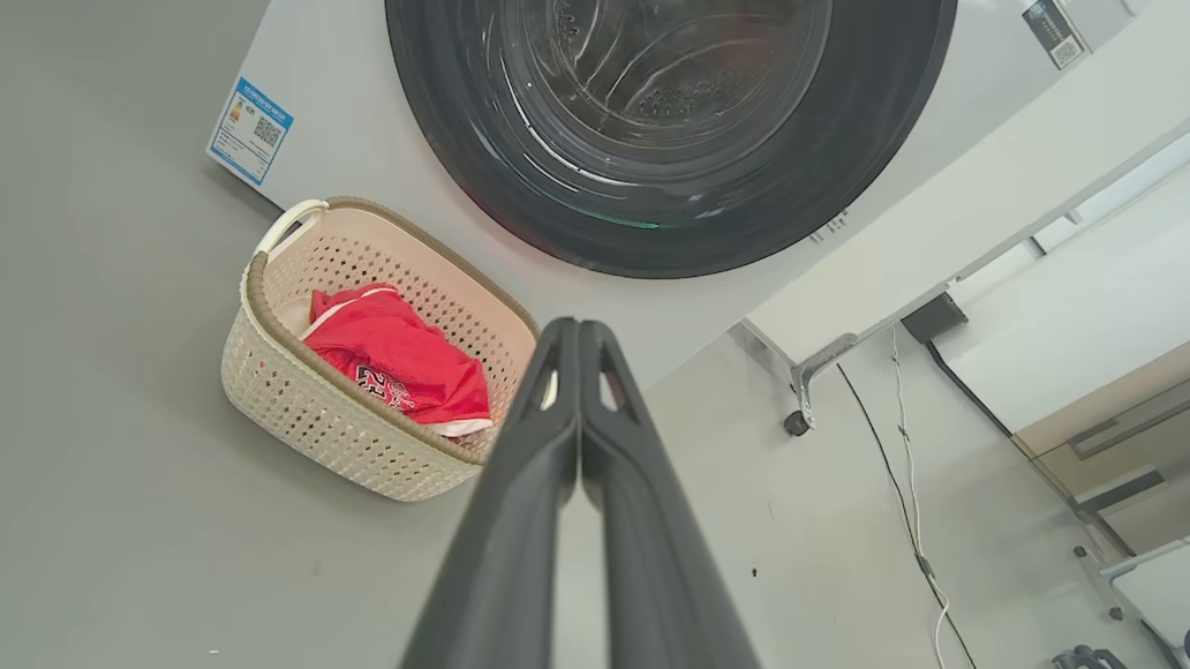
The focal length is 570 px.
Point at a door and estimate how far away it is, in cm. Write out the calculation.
Location: (898, 69)
Edges: (396, 58), (942, 58)
Apparent span = 942 - 396 = 546 px
Physical span ≈ 42.8 cm
Depth = focal length × physical span / apparent span = 570 × 42.8 / 546 = 44.7 cm
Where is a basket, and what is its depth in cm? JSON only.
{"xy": [310, 404], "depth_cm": 42.0}
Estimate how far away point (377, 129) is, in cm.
54.8
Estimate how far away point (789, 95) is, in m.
0.471
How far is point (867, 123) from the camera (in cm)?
46.1
